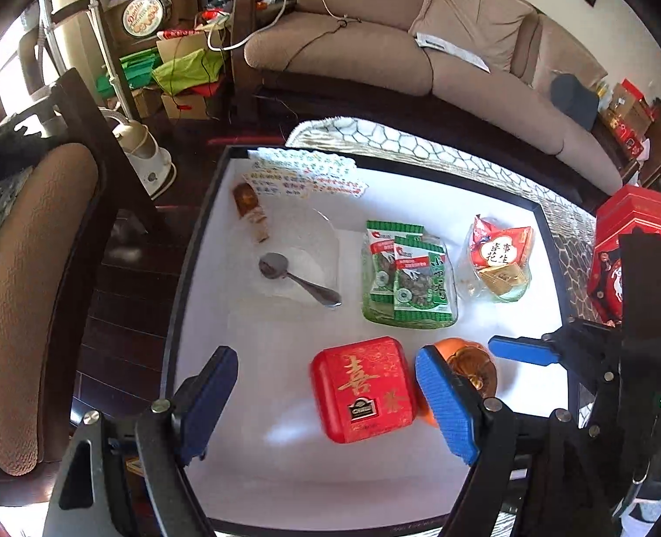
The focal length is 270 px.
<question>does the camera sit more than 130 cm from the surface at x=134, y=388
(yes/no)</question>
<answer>No</answer>
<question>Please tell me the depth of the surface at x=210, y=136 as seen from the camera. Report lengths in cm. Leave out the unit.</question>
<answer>90.9</answer>
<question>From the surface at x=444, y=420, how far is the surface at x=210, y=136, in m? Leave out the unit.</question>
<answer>1.137</answer>
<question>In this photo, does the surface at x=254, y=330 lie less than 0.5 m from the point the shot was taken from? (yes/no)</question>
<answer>Yes</answer>
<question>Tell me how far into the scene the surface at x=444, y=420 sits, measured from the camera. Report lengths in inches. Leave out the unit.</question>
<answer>3.1</answer>
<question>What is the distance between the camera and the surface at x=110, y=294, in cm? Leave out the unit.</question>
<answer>62.3</answer>
